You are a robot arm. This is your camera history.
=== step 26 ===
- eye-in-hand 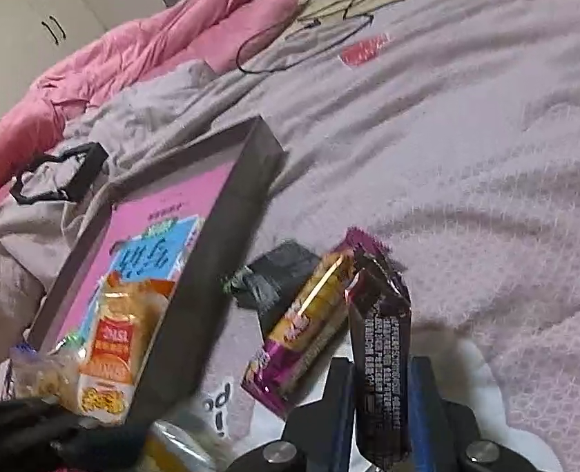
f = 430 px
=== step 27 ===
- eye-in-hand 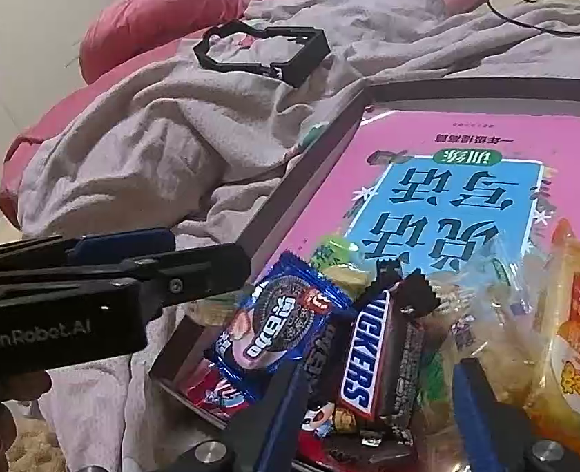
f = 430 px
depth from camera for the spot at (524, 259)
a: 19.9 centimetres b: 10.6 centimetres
a

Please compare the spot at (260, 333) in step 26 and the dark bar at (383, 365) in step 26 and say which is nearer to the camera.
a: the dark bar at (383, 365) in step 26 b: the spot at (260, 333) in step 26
a

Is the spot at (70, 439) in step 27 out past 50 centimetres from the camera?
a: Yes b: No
b

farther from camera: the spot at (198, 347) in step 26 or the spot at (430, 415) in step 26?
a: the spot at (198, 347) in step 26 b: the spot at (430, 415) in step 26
a

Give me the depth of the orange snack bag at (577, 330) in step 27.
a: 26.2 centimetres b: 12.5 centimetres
b

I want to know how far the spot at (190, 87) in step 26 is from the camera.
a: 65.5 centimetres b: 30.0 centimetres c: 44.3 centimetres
a

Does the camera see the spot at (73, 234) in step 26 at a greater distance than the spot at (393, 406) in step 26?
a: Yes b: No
a

